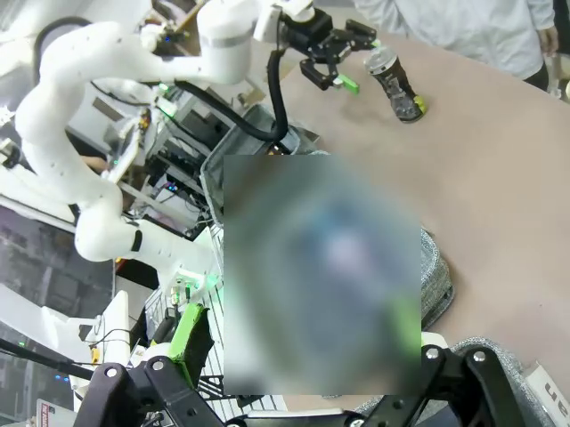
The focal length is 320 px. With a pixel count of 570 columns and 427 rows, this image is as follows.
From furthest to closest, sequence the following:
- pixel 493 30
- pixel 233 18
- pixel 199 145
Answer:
1. pixel 199 145
2. pixel 493 30
3. pixel 233 18

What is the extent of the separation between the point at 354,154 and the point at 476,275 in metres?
0.306

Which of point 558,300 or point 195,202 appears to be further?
point 195,202

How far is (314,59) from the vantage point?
1.651 feet

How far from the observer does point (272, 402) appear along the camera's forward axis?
0.579m

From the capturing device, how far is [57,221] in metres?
2.780

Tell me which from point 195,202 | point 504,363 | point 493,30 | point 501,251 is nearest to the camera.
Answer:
point 504,363

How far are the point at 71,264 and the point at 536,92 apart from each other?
393.7 centimetres

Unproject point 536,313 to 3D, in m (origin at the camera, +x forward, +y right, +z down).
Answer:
(0.262, 0.267, 0.099)

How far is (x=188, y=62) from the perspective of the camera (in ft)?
1.770

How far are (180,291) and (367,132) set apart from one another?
656 millimetres

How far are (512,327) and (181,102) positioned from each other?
2259 mm

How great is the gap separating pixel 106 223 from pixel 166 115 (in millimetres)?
1558

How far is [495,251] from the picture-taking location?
32.5 cm

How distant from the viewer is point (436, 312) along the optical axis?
331 millimetres

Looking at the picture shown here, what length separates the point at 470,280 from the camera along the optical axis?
0.333 meters

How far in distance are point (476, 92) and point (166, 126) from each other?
6.511ft

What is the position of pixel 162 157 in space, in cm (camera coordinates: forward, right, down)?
(216.2, -88.1, -44.6)

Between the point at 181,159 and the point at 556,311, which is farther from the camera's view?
the point at 181,159

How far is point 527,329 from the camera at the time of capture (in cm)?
26.2

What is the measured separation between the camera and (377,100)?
578 mm

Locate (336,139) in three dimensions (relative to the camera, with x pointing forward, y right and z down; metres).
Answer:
(0.605, 0.096, -0.157)

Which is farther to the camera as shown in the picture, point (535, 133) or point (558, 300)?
point (535, 133)
